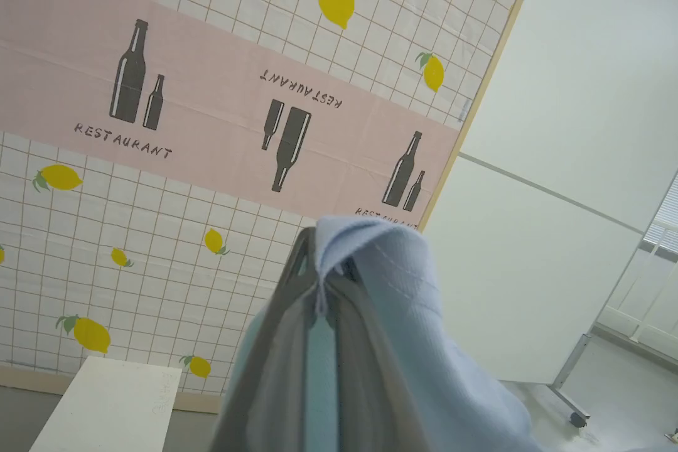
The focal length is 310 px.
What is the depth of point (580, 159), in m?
1.07
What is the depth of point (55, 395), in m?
0.72
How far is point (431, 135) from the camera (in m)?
0.71
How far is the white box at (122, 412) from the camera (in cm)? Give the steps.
Physical size ≈ 22.2 cm
Opposite edges: (58, 403), (170, 419)
Apparent size = √((170 - 58)² + (419 - 403)²) = 113 px
Distance from the camera = focal length · physical size / apparent size = 310 · 22.2 / 113 = 60.9 cm
